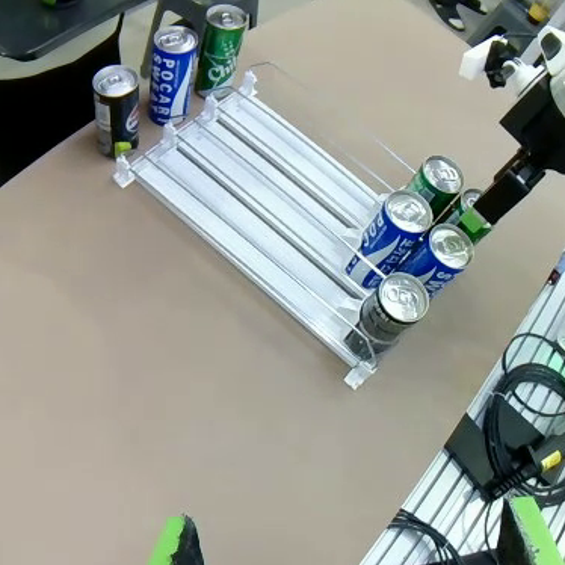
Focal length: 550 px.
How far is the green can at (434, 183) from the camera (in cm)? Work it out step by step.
Actual size ≈ 4.9 cm
Endpoints: (418, 171), (454, 199)
Size in pixels = √((454 − 418)² + (199 − 171)²) = 46 px
Depth = focal length × actual size / size in pixels = 550 × 4.9 / 46 = 58.6 cm
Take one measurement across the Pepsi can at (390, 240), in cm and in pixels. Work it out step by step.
Actual size ≈ 5.1 cm
Endpoints: (369, 223), (406, 253)
Size in pixels = √((406 − 369)² + (253 − 223)²) = 48 px
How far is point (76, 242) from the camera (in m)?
0.57
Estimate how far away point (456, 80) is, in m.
0.85
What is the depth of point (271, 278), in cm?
61.6
